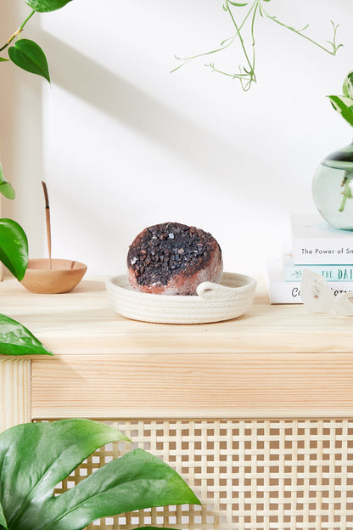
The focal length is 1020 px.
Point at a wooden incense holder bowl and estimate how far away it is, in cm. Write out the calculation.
Location: (53, 275)
Edges: (22, 279), (85, 272)
Size in the image = √((85 - 22)² + (279 - 272)²) = 63 px
True size ≈ 9.0 cm
Distance from the camera = focal length × true size / size in the image = 1020 × 9.0 / 63 = 145.7 cm
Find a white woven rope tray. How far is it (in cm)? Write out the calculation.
Location: (184, 307)
Edges: (113, 303), (252, 298)
Size in the image = √((252 - 113)² + (303 - 298)²) = 139 px
True size ≈ 17.7 cm
Distance from the camera = focal length × true size / size in the image = 1020 × 17.7 / 139 = 129.9 cm
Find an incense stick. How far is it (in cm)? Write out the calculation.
Location: (47, 222)
Edges: (44, 182), (51, 268)
Size in the image = √((51 - 44)² + (268 - 182)²) = 86 px
True size ≈ 12.5 cm
Distance from the camera = focal length × true size / size in the image = 1020 × 12.5 / 86 = 148.3 cm
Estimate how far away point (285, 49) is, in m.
1.562
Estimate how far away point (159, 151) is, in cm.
159.6
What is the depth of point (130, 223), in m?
1.620
